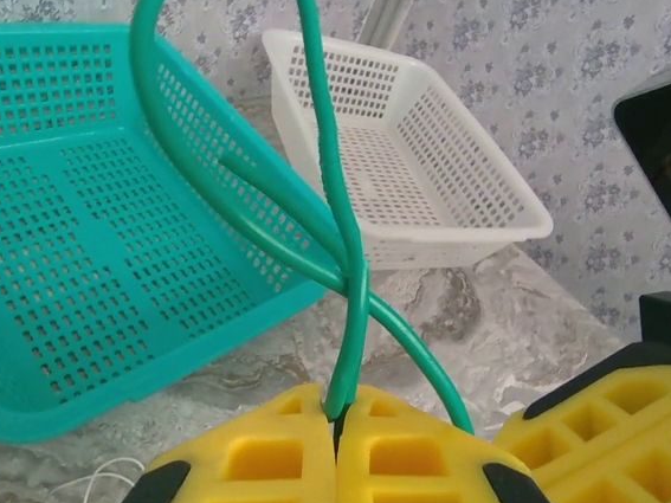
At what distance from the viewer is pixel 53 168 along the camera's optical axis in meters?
0.433

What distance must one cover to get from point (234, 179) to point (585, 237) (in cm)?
49.2

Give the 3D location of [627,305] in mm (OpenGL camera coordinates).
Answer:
(398, -74, -633)

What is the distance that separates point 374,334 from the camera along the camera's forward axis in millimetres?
448

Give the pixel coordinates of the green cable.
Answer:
[353,279]

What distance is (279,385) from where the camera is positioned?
0.378 metres

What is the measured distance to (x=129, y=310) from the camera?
368 millimetres

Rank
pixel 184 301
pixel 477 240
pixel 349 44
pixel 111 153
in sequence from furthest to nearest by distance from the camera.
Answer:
1. pixel 349 44
2. pixel 111 153
3. pixel 477 240
4. pixel 184 301

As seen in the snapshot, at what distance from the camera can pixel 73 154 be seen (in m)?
0.453

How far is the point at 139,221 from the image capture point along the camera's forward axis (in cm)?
42.8

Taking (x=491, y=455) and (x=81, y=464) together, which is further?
(x=81, y=464)

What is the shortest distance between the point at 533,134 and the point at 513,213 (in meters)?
0.184

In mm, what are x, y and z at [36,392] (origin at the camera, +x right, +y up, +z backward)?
(-199, -94, -304)

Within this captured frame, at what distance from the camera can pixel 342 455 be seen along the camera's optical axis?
0.216ft

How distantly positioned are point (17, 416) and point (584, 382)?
0.746 feet

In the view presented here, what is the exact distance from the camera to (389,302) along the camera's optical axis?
1.585 ft

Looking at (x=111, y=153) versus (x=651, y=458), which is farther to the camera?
(x=111, y=153)

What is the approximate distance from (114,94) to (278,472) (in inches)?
19.72
